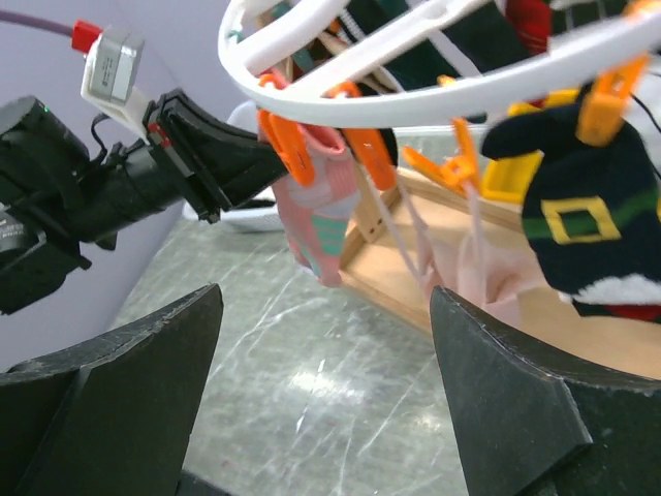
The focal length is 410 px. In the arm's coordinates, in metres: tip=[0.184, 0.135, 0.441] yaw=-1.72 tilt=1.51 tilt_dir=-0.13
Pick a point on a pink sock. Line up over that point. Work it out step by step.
Pink sock: at (315, 221)
Spot straight below the gripper: (468, 464)
Error right in the image ≈ -0.090 m
Error up in the image ≈ 0.198 m
Image right, in the arm's axes = (cos(yaw), sin(yaw)) = (cos(-1.72), sin(-1.72)) = (-0.149, -0.989)
Image up, in the arm's axes = (-sin(yaw), cos(yaw)) = (0.989, -0.149)
Move = error right · image right + error up · image up = -0.090 · (-0.149, -0.989) + 0.198 · (0.989, -0.149) = (0.209, 0.060) m
Goal = tip + move = (0.184, 0.135) + (0.209, 0.060) = (0.393, 0.195) m
Length of the move = √(0.209² + 0.060²) = 0.217 m
Lined up to begin with (within 0.02 m)? 0.217 ≥ 0.02, so no
